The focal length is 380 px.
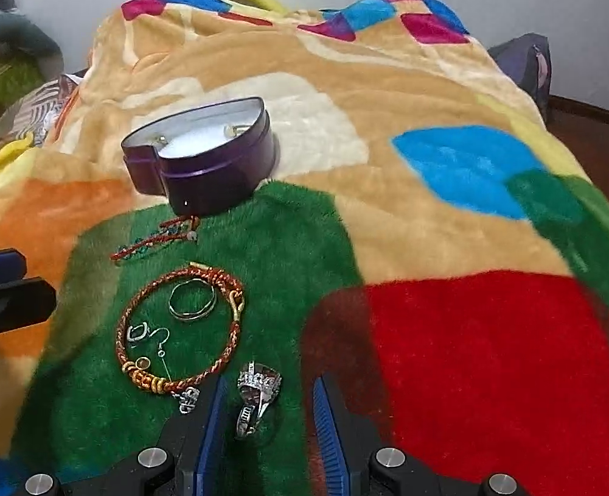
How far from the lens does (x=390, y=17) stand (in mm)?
622

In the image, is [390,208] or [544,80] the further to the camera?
[544,80]

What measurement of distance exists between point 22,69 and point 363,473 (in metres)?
1.993

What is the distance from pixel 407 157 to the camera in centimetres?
22.2

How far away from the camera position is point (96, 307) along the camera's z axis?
6.25 inches

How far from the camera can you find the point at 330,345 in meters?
0.136

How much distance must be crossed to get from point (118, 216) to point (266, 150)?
0.323 feet

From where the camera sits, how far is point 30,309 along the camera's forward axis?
0.381 feet

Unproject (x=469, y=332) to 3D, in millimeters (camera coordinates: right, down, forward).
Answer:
(63, 30, 130)

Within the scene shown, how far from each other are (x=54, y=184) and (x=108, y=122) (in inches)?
4.18

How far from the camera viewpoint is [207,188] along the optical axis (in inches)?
7.48

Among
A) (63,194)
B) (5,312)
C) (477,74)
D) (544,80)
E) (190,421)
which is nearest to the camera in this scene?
(190,421)

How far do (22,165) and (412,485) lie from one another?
1.037ft

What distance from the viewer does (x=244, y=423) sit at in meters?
0.118

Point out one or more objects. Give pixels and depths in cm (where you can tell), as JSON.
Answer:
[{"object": "plush patchwork blanket", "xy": [490, 367], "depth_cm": 12.0}, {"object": "silver stone-set rings", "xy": [256, 394]}, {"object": "purple heart-shaped tin", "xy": [204, 159], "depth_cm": 18.1}]

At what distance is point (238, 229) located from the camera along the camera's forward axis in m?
0.187

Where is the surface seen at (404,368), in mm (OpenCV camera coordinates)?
(36, 42, 126)

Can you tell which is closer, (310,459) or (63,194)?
(310,459)
